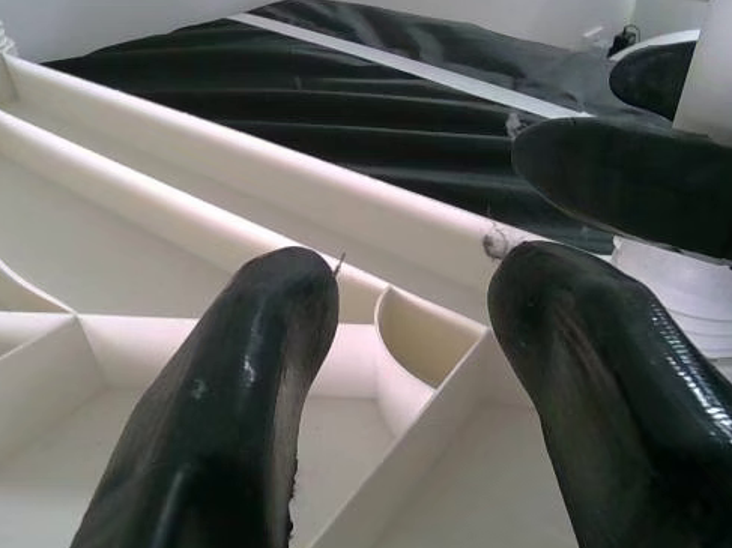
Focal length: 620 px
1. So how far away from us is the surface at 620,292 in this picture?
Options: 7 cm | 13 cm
7 cm
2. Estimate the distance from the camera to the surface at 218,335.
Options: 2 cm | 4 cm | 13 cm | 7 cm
7 cm
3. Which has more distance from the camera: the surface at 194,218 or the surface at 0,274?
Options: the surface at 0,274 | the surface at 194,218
the surface at 194,218
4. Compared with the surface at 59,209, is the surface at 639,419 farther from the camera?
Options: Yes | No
No
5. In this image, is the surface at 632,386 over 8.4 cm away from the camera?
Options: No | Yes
No
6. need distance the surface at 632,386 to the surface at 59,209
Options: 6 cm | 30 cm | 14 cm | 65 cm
30 cm
